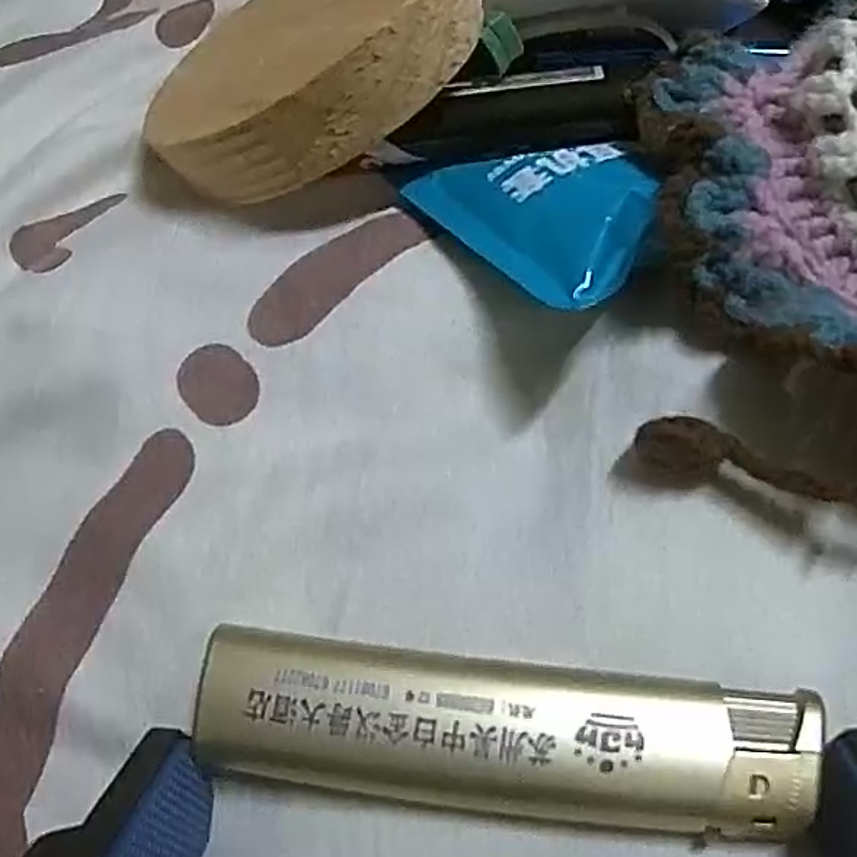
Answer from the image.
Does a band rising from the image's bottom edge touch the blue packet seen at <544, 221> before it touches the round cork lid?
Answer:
yes
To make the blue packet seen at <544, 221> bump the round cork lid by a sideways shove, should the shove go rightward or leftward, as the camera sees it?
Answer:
leftward
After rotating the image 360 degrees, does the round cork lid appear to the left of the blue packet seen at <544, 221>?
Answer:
yes
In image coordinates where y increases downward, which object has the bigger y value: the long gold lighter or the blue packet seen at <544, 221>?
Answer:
the long gold lighter
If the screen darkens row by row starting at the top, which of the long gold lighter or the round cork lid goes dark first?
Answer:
the round cork lid
